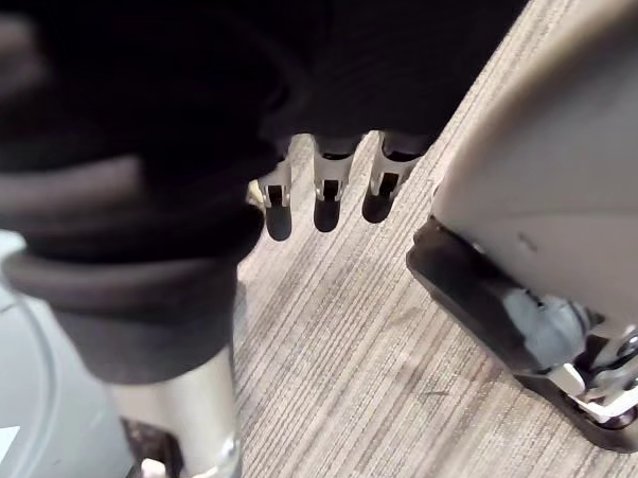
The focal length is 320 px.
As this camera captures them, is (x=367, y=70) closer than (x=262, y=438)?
Yes

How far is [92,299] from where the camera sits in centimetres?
5.3

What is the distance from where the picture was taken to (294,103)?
0.062 meters

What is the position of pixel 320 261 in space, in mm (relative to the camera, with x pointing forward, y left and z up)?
(478, -2, -34)

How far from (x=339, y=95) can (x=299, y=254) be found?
0.430 m

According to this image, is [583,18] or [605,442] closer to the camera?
[583,18]

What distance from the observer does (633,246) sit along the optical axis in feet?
0.268

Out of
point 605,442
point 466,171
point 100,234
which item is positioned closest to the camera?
point 100,234

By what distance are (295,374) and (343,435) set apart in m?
0.099

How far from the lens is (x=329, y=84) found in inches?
2.46

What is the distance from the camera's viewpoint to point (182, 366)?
0.067 meters

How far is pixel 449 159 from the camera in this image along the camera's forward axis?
455mm

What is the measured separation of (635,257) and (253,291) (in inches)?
18.19

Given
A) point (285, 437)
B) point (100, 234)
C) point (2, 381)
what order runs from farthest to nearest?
point (285, 437) > point (2, 381) > point (100, 234)

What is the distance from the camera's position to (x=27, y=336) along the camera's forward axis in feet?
0.871

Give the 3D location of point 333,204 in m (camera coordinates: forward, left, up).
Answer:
(0.187, -0.008, 0.020)

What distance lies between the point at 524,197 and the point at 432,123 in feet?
0.125

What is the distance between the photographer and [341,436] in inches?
15.78

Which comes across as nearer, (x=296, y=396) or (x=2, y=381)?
(x=2, y=381)

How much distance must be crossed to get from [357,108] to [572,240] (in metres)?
0.072

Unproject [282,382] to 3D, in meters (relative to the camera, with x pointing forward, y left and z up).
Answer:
(0.445, 0.052, -0.205)

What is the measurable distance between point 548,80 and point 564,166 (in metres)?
0.021

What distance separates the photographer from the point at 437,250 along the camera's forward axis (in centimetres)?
15.2
